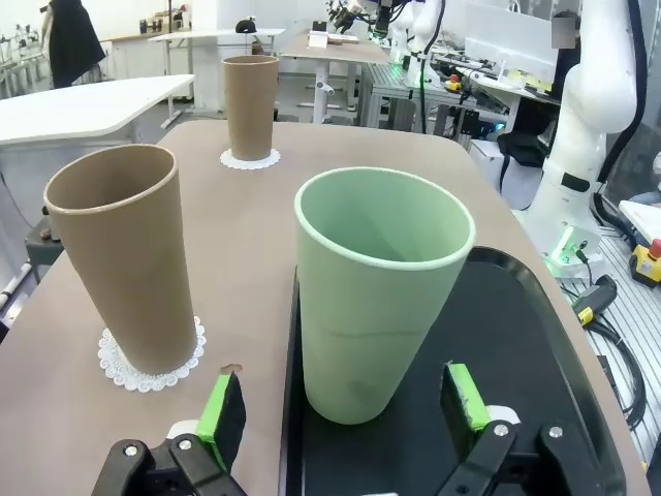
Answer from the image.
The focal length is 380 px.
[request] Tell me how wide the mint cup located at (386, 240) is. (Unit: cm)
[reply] Roughly 7.2 cm.
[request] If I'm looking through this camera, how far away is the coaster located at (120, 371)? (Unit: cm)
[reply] The coaster located at (120, 371) sits about 26.0 cm away.
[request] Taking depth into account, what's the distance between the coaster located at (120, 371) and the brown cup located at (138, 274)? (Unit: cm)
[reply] Approximately 12.0 cm.
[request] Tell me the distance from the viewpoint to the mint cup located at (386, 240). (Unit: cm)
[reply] The mint cup located at (386, 240) sits about 22.7 cm away.
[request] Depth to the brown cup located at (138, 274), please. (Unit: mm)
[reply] About 197 mm from the camera.
